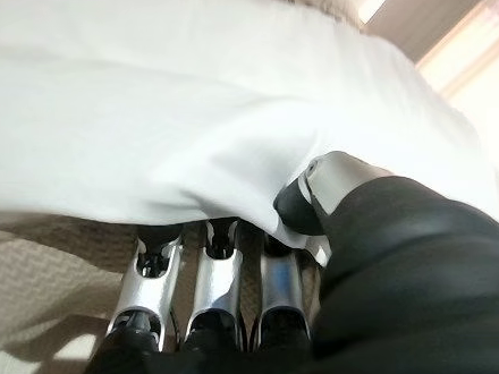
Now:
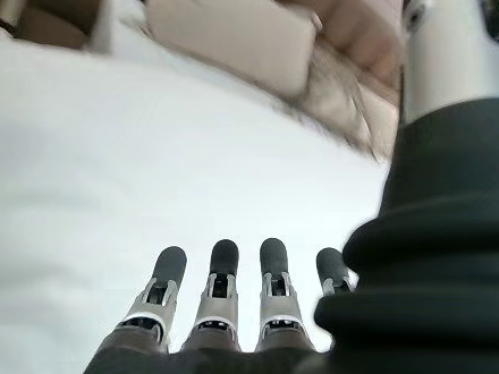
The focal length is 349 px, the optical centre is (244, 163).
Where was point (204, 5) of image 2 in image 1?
out of view
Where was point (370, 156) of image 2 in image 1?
[288, 2]
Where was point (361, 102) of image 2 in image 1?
out of view
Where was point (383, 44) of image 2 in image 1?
out of view
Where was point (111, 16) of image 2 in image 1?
out of view
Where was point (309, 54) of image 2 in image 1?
out of view
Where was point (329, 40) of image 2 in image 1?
out of view
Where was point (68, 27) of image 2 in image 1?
out of view
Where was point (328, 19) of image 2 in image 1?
out of view
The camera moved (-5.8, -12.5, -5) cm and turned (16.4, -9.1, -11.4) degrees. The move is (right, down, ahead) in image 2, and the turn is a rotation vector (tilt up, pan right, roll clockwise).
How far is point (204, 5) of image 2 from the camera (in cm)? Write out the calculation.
Same point in image 1: out of view, so can't triangulate
Estimated depth: about 104.3 cm
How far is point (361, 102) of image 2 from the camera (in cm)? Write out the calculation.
Same point in image 1: out of view, so can't triangulate
Estimated depth: about 145.9 cm
